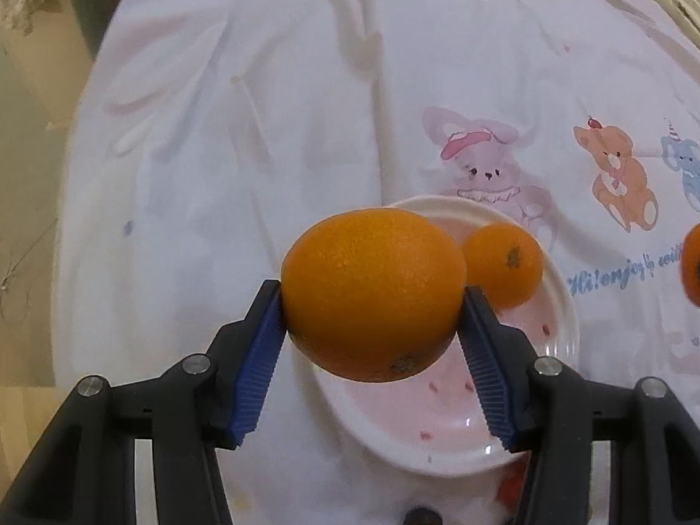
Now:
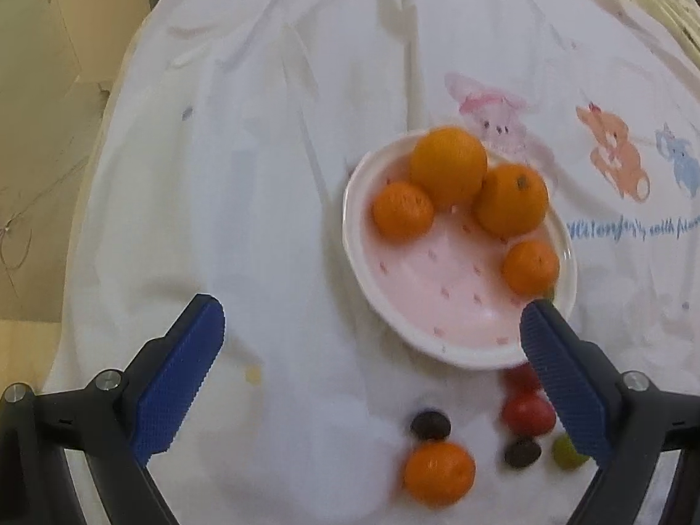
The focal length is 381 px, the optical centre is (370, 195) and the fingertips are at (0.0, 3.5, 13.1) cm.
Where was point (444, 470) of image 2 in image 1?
out of view
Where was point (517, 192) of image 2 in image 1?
[508, 270]
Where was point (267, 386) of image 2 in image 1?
[257, 510]
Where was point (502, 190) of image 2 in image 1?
[492, 268]
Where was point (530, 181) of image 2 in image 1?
[524, 252]
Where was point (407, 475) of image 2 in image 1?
out of view
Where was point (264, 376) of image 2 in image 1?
[252, 502]
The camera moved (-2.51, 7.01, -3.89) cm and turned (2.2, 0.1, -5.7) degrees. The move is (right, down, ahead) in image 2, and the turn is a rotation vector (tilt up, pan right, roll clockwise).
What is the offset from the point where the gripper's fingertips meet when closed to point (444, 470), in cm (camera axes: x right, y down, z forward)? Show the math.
Match in image 1: out of view, so can't triangulate
Depth by eye ≈ 17.1 cm
Right of the camera ≈ 4.2 cm
Down from the camera ≈ 15.5 cm
From the fingertips = (right, down, depth) − fingertips = (4.2, 15.5, 17.1) − (0.0, 3.5, 13.1) = (4.2, 12.0, 4.0) cm
Between the fingers? no
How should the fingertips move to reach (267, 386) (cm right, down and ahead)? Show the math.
Match in image 1: (257, 510)
Lens distortion: too large to triangulate
Depth by eye ≈ 18.2 cm
Right of the camera ≈ -5.6 cm
Down from the camera ≈ 10.3 cm
From the fingertips = (right, down, depth) − fingertips = (-5.6, 10.3, 18.2) − (0.0, 3.5, 13.1) = (-5.6, 6.8, 5.1) cm
Between the fingers? no
